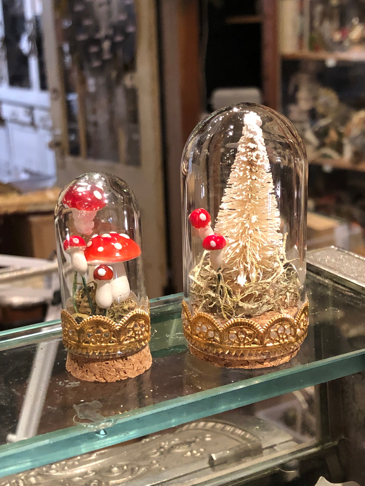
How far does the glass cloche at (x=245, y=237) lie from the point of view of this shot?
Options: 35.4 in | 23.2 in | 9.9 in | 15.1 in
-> 9.9 in
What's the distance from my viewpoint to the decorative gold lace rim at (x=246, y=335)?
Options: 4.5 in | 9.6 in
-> 9.6 in
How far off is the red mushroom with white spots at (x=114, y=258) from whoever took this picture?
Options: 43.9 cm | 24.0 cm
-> 24.0 cm
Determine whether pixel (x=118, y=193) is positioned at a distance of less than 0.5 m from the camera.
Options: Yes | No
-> Yes
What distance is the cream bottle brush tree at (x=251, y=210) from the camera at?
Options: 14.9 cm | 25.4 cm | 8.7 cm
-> 25.4 cm
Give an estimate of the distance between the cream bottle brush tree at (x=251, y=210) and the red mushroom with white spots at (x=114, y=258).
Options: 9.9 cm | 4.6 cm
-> 4.6 cm
